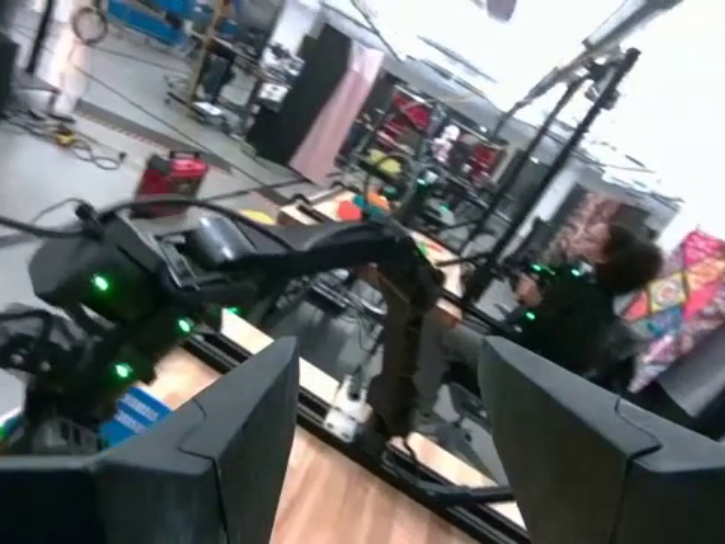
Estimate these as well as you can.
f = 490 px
<question>Could you check which is nearer to the camera, point (468, 50) or point (177, 55)?
A: point (177, 55) B: point (468, 50)</question>
<answer>B: point (468, 50)</answer>
<question>Q: distance between point (393, 516) and point (710, 112)?
A: 16.2 ft B: 24.7 ft C: 37.7 ft</question>
<answer>A: 16.2 ft</answer>
<question>Need depth of point (710, 112) from the camera.
A: 4.0 ft B: 26.1 ft C: 14.0 ft D: 7.5 ft</question>
<answer>C: 14.0 ft</answer>
